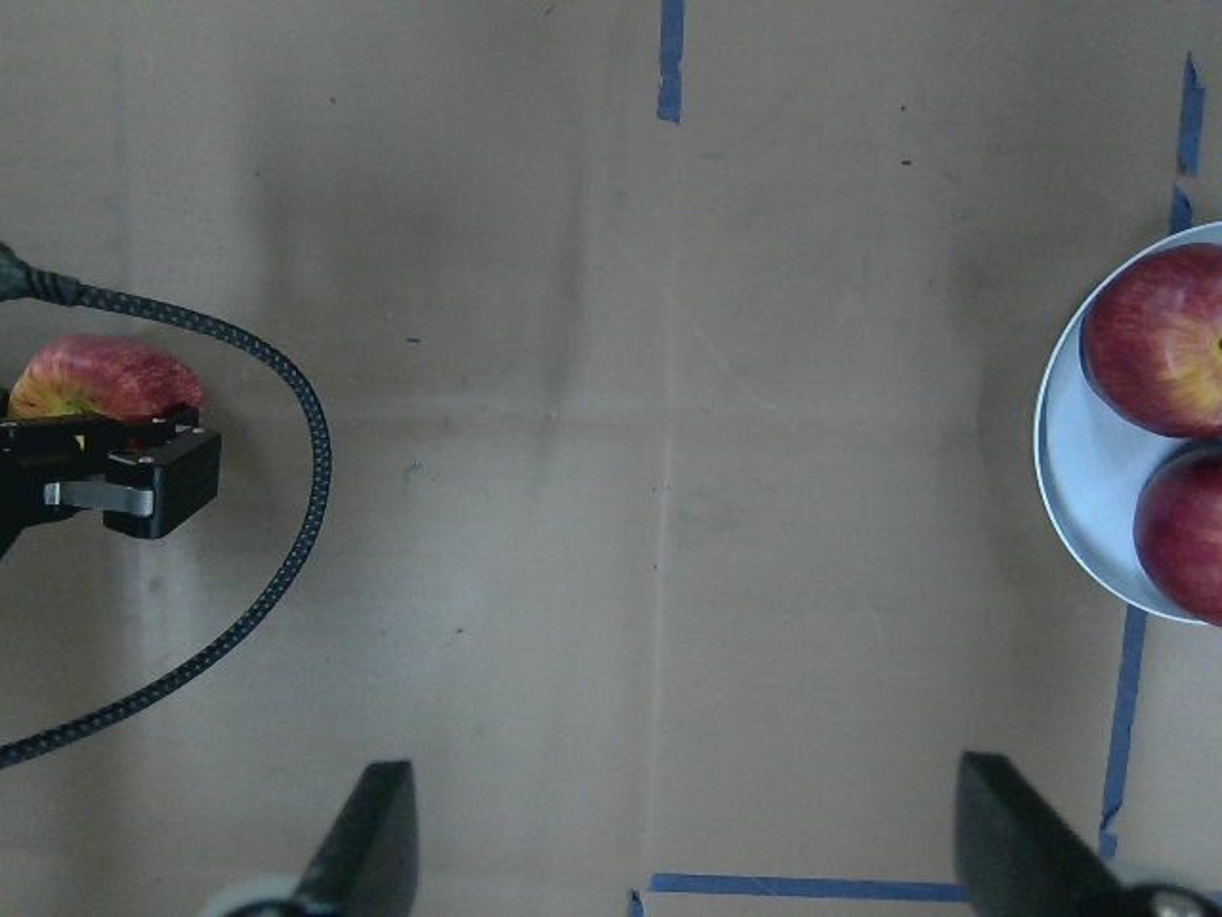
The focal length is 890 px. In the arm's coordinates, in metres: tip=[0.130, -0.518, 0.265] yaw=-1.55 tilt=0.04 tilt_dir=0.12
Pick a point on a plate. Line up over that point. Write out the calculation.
Plate: pixel (1096, 459)
Where the gripper would land: (647, 543)
Gap right in the image ~ 0.210 m
Gap up in the image ~ 0.036 m
Image right, in the arm's axes = (cos(yaw), sin(yaw)) = (cos(-1.55), sin(-1.55)) = (0.021, -1.000)
Image up, in the arm's axes = (-sin(yaw), cos(yaw)) = (1.000, 0.021)
Move = gap right * image right + gap up * image up = 0.210 * (0.021, -1.000) + 0.036 * (1.000, 0.021) = (0.040, -0.209) m
New position = tip + move = (0.130, -0.518) + (0.040, -0.209) = (0.170, -0.727) m
Length of the move = sqrt(0.040**2 + (-0.209)**2) = 0.213 m
Lined up before the move (within 0.02 m)? 0.213 >= 0.02, so no
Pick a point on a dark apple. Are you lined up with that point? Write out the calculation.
Dark apple: pixel (1177, 524)
Where the gripper would land: (647, 543)
Gap right in the image ~ 0.226 m
Gap up in the image ~ 0.009 m
Image right, in the arm's axes = (cos(yaw), sin(yaw)) = (cos(-1.55), sin(-1.55)) = (0.021, -1.000)
Image up, in the arm's axes = (-sin(yaw), cos(yaw)) = (1.000, 0.021)
Move = gap right * image right + gap up * image up = 0.226 * (0.021, -1.000) + 0.009 * (1.000, 0.021) = (0.014, -0.226) m
New position = tip + move = (0.130, -0.518) + (0.014, -0.226) = (0.144, -0.744) m
Length of the move = sqrt(0.014**2 + (-0.226)**2) = 0.226 m
Lined up (within 0.02 m)? 0.226 >= 0.02, so no
